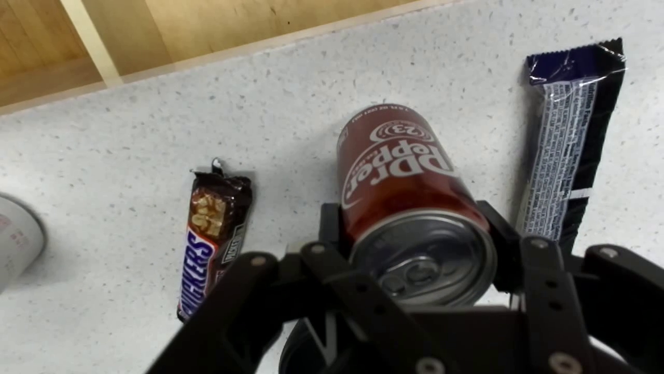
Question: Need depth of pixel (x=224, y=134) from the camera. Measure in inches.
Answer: Around 8.6 in.

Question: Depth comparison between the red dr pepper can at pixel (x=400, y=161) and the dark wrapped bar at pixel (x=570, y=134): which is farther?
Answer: The dark wrapped bar.

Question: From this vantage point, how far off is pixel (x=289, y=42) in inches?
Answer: Around 7.7 in.

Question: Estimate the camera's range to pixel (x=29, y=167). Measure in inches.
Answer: Around 8.9 in.

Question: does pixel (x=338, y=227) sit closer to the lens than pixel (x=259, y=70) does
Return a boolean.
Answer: True

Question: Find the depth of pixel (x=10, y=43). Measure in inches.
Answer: Around 39.0 in.

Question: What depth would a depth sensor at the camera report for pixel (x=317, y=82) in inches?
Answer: Around 8.0 in.

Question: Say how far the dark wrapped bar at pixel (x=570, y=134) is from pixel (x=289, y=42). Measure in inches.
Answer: Around 6.1 in.

